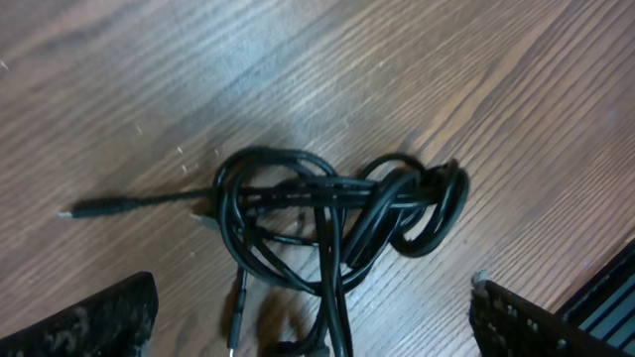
(1) Along the camera's optical axis, how much farther is the spot at (x=535, y=282) than the spot at (x=143, y=16) in mm? Digits only.
Solution: 91
(2) Camera distance of the spot at (x=202, y=226) in mm? Digits only.
Solution: 189
(3) From where this photo was taken, how far away is the spot at (x=38, y=93) in mm? Digits only.
Solution: 160
(4) the depth at the spot at (x=307, y=81) in mm? Digits only.
Solution: 189
(5) How far back from the lens is the spot at (x=305, y=121) in mm? Digits only.
Solution: 193
(6) Compute the depth of the spot at (x=502, y=158) in camera coordinates. I need it in mm. Digits only.
Solution: 229
(7) What's the length of the vector from the spot at (x=305, y=121) to the spot at (x=202, y=226) in mm? Digits only.
Solution: 87
